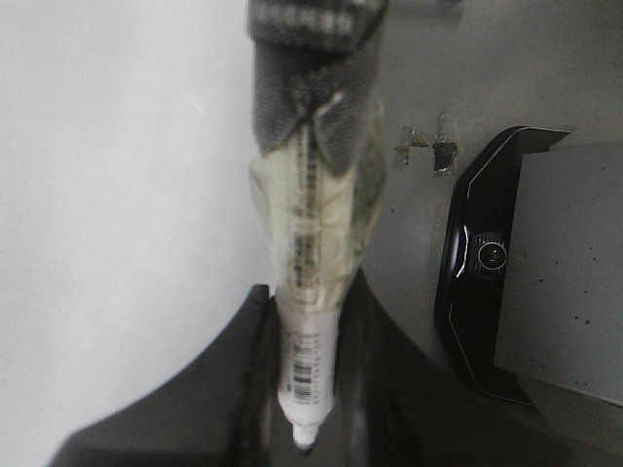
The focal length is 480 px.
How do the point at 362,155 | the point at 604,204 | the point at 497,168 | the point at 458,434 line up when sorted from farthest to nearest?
the point at 497,168, the point at 604,204, the point at 362,155, the point at 458,434

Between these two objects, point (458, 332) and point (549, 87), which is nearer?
point (458, 332)

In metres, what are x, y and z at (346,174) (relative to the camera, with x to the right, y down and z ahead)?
(0.006, -0.007, 0.088)

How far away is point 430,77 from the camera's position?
107.4 cm

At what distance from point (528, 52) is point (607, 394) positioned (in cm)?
75.3

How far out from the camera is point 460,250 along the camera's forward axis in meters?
0.950

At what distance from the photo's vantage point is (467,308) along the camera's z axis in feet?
2.980

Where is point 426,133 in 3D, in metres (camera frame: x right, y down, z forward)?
(0.255, -0.174, 1.063)

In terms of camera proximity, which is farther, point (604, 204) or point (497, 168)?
point (497, 168)

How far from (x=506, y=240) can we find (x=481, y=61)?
0.433 meters

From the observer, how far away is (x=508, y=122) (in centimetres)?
103.9

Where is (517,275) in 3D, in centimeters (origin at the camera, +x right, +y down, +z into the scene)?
(34.2, 10.7, 80.1)

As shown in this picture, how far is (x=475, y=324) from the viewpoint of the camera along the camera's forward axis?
89.1cm

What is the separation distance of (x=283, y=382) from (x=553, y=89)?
109.9cm

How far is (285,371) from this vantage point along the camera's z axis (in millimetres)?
111

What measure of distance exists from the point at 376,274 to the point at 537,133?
431 millimetres

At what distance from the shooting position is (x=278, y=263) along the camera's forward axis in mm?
99

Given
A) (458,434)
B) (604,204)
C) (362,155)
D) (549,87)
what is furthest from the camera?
(549,87)

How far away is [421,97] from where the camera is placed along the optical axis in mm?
1072

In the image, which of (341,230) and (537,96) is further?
(537,96)

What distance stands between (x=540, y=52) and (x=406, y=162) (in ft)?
1.218

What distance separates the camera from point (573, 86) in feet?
3.367

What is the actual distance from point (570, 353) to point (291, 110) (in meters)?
0.681
